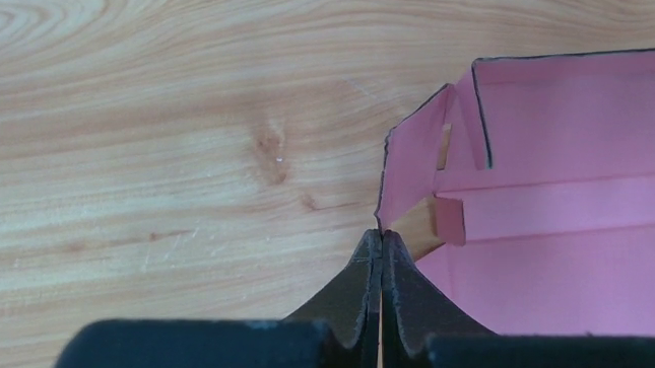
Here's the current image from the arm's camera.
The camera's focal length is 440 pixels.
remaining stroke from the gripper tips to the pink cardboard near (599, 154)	44 millimeters
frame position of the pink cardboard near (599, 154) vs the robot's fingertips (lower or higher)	higher
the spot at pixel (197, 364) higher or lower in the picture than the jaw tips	lower
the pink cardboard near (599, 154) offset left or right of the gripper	right: 90 millimeters
